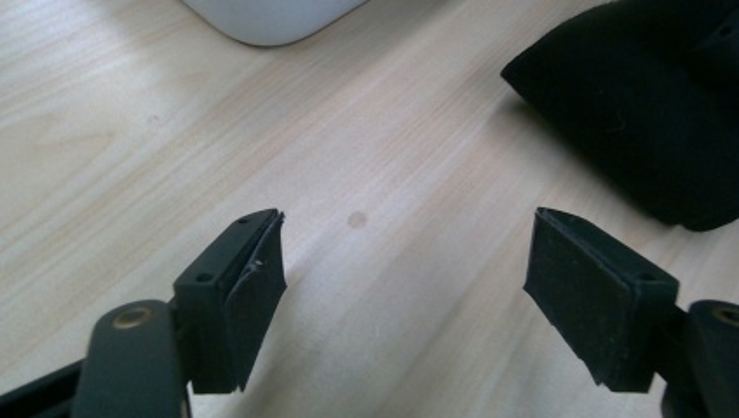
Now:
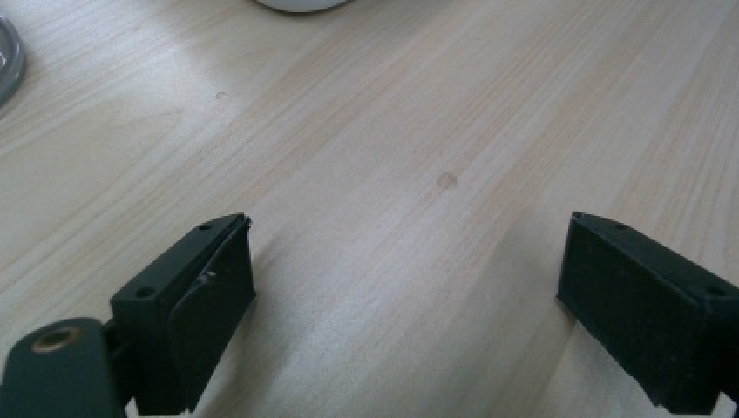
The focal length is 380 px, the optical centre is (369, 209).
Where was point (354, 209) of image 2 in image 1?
hidden
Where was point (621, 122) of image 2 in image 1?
[519, 172]
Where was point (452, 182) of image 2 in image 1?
[361, 221]
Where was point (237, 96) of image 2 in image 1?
[169, 122]
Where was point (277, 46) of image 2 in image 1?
[214, 71]
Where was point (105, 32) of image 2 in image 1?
[36, 39]
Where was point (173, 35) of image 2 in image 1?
[109, 50]
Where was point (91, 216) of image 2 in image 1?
[13, 238]
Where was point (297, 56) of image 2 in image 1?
[231, 83]
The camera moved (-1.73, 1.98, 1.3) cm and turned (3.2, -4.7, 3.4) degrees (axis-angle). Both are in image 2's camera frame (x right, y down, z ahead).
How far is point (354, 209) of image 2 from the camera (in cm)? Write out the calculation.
Same point in image 1: hidden, so can't triangulate
Depth ≈ 11.3 cm
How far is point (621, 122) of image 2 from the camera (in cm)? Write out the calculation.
Same point in image 1: (519, 172)
Lens distortion: small
With the camera's turn undone = (519, 172) rotated by (-3.2, 4.7, -3.4) degrees = (554, 182)
Disparity in x = 554 - 621 = -67 px
Pixels from centre = 554 - 369 = 185 px
Depth = (focal length · move right - pixels from centre · move ahead) / disparity = (380 · (-1.73) - 185 · 1.3) / (-67) = (-657.4 - 240.5) / (-67) = -897.9 / (-67) = 13.4 cm
